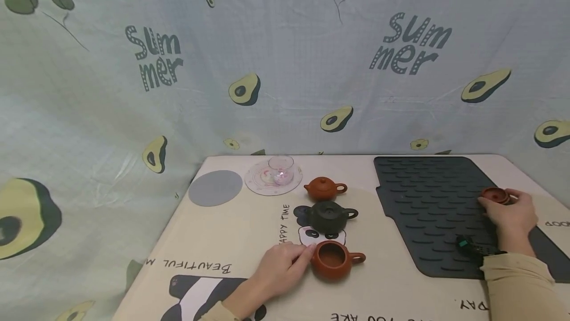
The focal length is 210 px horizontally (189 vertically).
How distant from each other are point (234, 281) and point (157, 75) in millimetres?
511

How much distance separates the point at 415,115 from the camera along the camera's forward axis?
0.621 meters

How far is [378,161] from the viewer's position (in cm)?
70.1

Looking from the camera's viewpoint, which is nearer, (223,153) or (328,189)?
(328,189)

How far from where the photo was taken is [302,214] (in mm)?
544

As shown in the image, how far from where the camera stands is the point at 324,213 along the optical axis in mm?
489

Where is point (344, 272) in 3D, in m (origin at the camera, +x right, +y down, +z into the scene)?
(0.108, 0.236, 0.406)

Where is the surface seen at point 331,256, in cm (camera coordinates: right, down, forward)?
(9.3, 22.4, 44.9)

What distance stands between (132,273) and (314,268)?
1.209 feet

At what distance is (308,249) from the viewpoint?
0.412m

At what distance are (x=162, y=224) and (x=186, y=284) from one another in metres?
0.177

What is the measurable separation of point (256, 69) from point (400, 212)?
0.533 m

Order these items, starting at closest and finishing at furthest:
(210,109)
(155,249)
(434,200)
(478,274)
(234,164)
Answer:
(478,274), (155,249), (434,200), (210,109), (234,164)

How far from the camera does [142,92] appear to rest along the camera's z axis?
42.8 centimetres

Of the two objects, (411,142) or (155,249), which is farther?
(411,142)

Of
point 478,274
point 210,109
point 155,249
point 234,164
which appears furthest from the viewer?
point 234,164

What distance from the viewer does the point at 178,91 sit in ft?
1.771

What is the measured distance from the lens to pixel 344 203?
1.871 ft

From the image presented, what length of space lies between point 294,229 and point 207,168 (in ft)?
1.235

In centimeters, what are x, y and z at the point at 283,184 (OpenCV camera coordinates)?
(-1.2, 7.5, 62.8)

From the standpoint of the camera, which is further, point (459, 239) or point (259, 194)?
point (259, 194)

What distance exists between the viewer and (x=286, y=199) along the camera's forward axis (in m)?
0.585

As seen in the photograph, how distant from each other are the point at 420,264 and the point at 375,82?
477 millimetres
